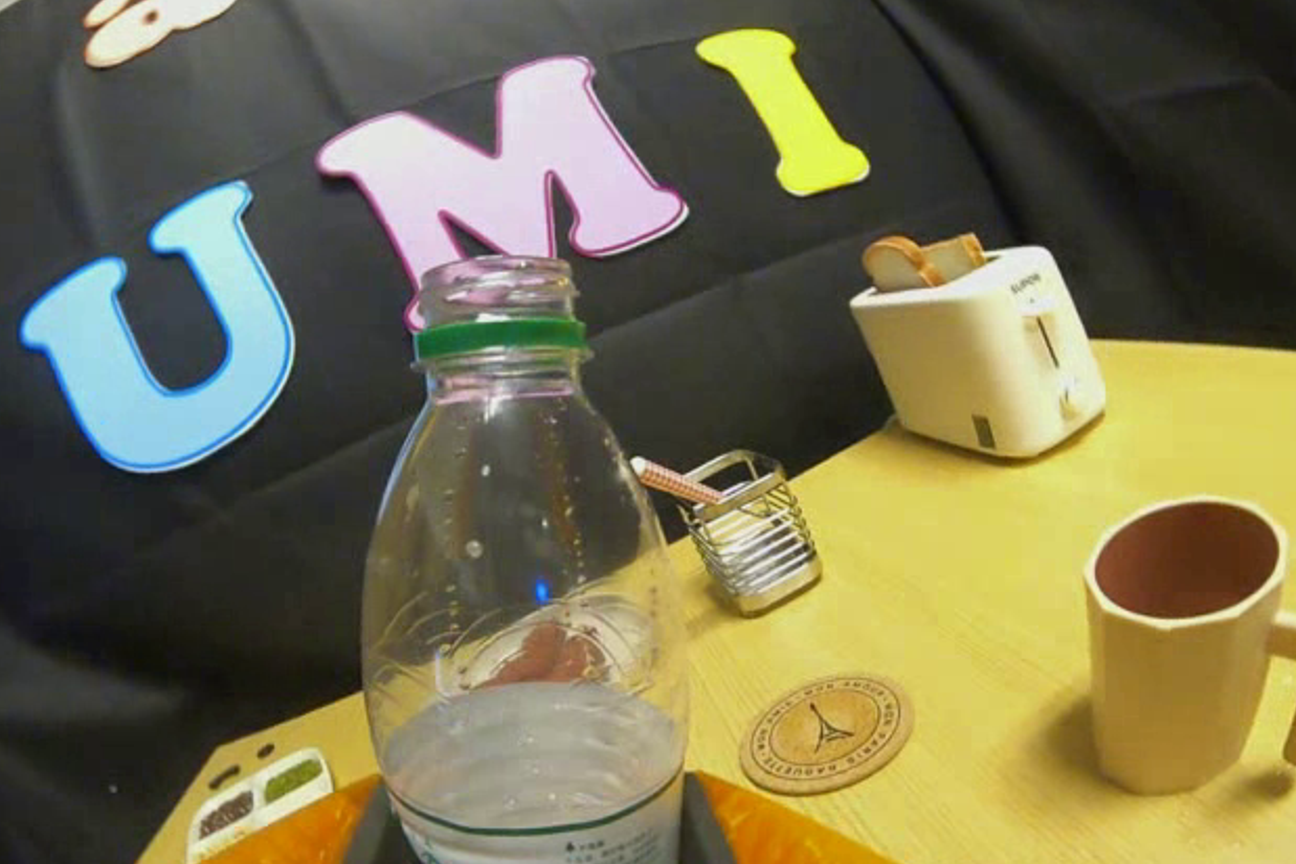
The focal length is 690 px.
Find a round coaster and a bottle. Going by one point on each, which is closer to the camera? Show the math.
Round coaster: at (830, 733), depth: about 30.1 cm
Bottle: at (522, 624), depth: about 10.2 cm
Comparison: 10.2 < 30.1
Closer: bottle
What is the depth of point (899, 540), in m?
0.462
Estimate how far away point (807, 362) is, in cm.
72.2
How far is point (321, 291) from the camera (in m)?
0.618
